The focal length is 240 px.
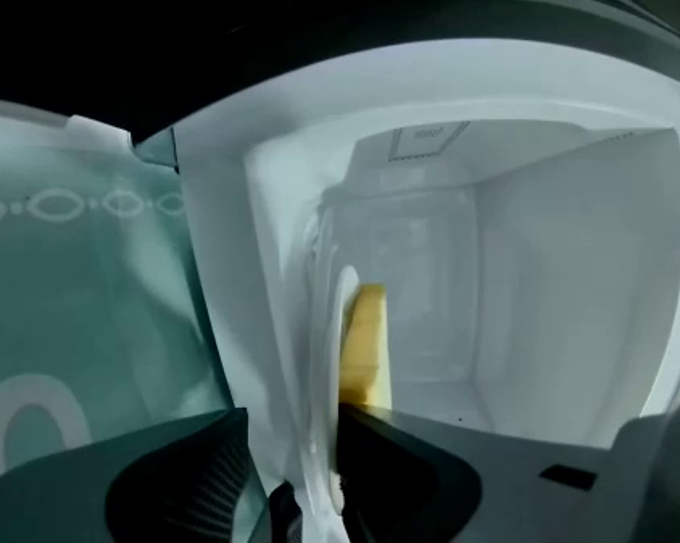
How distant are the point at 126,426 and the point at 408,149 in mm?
260

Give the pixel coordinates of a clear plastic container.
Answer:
(324, 337)

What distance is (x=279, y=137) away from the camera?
72 millimetres

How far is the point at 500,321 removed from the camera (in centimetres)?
25.9

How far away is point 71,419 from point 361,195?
312mm

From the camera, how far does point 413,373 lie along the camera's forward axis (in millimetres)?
335

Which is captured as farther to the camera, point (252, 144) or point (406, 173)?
point (406, 173)

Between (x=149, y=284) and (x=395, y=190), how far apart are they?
277mm

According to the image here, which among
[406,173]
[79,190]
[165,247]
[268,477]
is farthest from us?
[406,173]

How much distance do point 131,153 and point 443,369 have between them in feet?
1.277

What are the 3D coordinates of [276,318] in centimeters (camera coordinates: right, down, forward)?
(-2.4, 1.8, 8.9)

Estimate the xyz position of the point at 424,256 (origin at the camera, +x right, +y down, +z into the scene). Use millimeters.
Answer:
(108, -19, 313)

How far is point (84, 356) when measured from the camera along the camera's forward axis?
0.147ft

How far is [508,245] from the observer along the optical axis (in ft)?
0.782

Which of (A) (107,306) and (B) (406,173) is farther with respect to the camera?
(B) (406,173)

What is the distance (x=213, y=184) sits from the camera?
0.250 ft

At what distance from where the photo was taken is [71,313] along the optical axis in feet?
0.142

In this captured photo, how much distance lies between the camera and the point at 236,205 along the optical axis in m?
0.079
